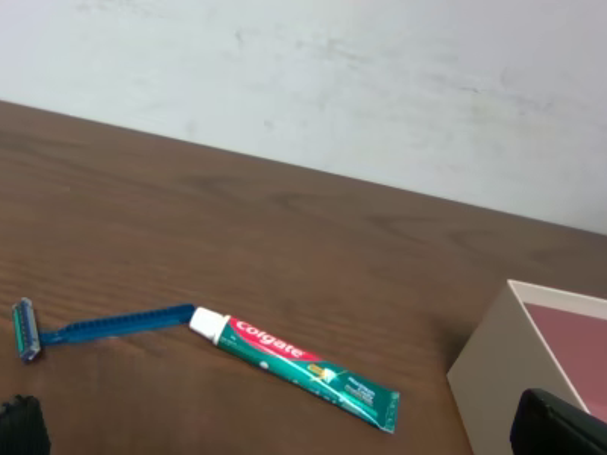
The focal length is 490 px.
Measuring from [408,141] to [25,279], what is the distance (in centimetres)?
45.6

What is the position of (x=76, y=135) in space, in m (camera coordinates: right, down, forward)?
(-0.255, -0.103, 0.538)

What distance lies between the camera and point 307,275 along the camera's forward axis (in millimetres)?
431

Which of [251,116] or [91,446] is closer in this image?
[91,446]

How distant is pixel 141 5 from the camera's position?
524mm

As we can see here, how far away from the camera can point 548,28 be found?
1.836 feet

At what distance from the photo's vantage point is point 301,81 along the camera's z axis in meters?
0.57

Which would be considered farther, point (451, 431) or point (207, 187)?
point (207, 187)

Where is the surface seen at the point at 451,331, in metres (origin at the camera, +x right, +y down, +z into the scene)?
(0.123, 0.087, 0.419)

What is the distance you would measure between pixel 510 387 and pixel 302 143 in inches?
15.46

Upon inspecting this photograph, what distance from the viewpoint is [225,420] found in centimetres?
28.2

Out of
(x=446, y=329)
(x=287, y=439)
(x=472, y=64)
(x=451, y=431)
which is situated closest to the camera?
(x=287, y=439)

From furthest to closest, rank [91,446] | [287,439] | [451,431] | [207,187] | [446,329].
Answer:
[207,187], [446,329], [451,431], [287,439], [91,446]

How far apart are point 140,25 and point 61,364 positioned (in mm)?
396

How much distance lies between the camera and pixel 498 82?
58.8cm

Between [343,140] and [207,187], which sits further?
[343,140]

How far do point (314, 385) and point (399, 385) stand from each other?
7.1 centimetres

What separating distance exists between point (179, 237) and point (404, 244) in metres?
0.23

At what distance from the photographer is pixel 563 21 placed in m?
0.56

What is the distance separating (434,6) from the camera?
0.54 m

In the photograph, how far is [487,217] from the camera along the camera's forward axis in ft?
2.13

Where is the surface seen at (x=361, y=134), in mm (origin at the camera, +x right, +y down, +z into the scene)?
(70, -113, 611)

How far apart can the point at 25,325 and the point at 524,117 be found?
57.4 centimetres
